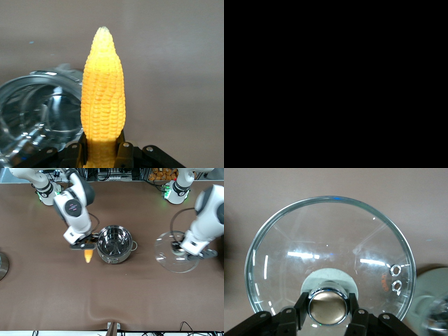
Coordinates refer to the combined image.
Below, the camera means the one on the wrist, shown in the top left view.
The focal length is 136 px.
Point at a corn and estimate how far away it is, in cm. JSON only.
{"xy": [103, 98], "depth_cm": 13.0}
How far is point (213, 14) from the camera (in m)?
0.337
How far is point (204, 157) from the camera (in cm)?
38.9
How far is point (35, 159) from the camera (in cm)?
9.8
